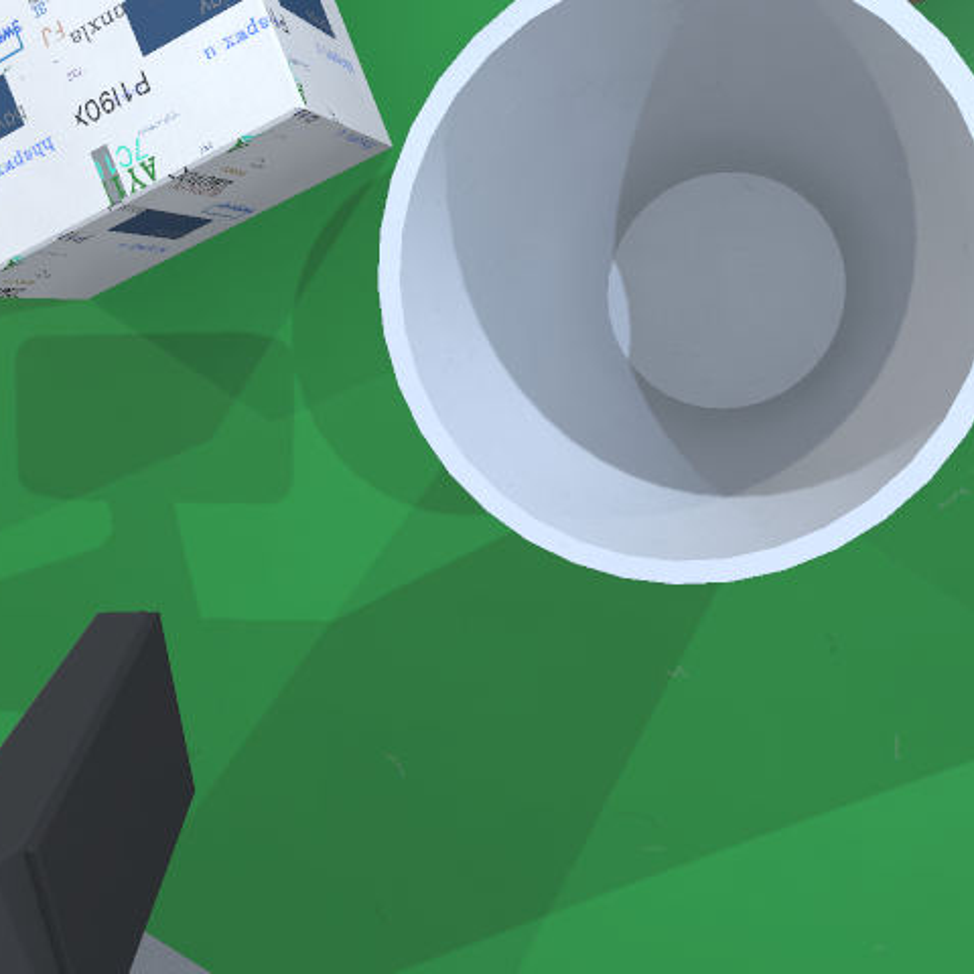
How far must the end effector move forward until its tips are level with the cup near (x=701, y=274), in millimeters?
Answer: 138 mm.
How far left or right should I steer the arm to line up with the box near (x=104, y=126), in millimeters?
Answer: Left by 89 mm.
From the fingertips, how far forward (along the gripper axis) is the box near (x=104, y=126), in millimeters?
Answer: 133 mm.
Determine how far the end effector tips are from the spot at pixel (x=806, y=291). (Unit: millimeters)
Answer: 142 mm.
